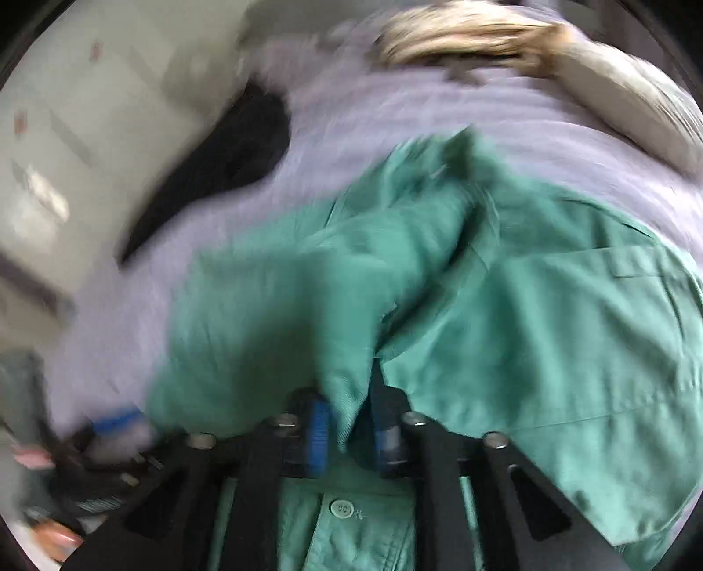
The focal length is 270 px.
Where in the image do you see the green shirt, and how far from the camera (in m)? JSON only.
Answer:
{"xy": [527, 329], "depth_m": 0.121}

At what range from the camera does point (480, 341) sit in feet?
0.433

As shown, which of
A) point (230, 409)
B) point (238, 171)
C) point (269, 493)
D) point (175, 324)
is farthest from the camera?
point (238, 171)

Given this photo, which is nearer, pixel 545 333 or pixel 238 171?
pixel 545 333

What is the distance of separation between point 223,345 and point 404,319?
15.4 centimetres

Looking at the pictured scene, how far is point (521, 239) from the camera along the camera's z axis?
0.491ft

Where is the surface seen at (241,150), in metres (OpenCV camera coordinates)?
(-0.143, -0.199, 0.312)

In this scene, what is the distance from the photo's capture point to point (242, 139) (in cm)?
30.8

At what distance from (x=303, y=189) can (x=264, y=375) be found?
19.4 cm

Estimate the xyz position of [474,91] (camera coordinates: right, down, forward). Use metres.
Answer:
(0.191, -0.304, 0.279)

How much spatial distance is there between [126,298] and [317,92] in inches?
21.22

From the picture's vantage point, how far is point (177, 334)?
9.34 inches

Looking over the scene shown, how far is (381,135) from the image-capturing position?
28.2cm

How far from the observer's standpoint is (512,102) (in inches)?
9.57

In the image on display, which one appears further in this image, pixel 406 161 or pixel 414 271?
pixel 406 161

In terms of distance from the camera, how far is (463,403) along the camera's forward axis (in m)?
0.121

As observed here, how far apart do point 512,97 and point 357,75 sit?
34.0 cm

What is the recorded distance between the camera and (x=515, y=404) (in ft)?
0.362
